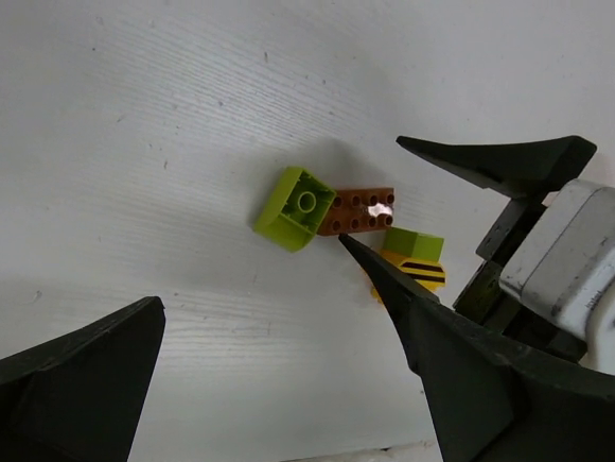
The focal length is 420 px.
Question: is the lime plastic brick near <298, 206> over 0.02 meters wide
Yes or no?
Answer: Yes.

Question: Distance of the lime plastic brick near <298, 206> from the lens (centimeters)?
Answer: About 25.7 centimeters.

